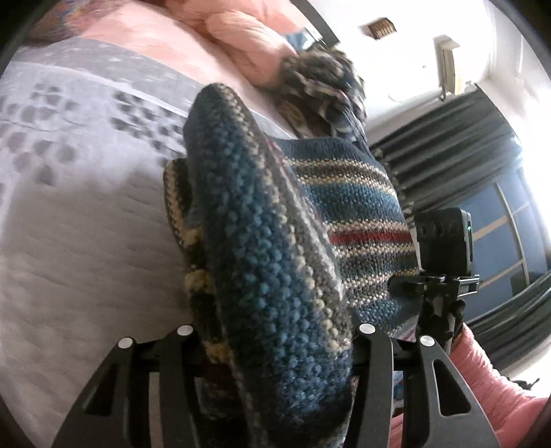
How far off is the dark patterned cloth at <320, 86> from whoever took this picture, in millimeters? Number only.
522
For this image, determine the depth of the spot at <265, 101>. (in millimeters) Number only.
597
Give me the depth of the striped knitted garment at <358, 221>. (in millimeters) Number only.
146
